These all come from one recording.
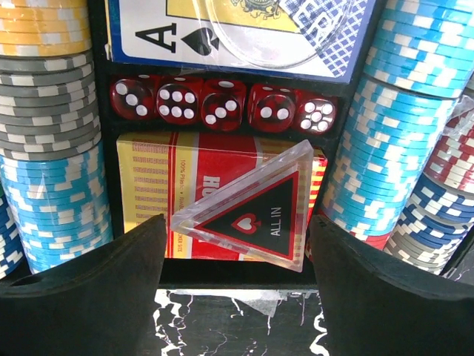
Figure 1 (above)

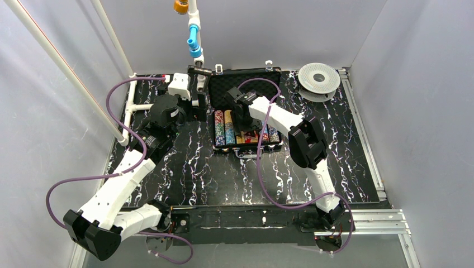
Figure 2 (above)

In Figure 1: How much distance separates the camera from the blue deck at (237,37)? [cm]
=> 11.1 cm.
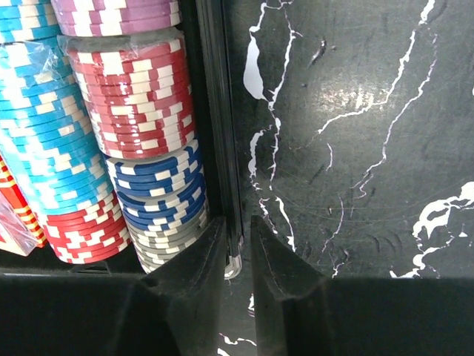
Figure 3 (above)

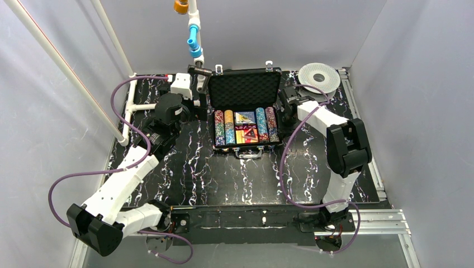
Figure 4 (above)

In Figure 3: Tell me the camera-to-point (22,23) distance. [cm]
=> 10.3 cm.
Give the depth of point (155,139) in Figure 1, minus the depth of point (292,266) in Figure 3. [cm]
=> 5.0 cm.
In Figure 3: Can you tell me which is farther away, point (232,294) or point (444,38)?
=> Point (232,294).
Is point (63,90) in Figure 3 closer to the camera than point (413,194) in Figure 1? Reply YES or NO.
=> YES.
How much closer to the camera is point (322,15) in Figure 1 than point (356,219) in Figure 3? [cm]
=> 7.0 cm.
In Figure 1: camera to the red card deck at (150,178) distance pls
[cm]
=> 14.1 cm.
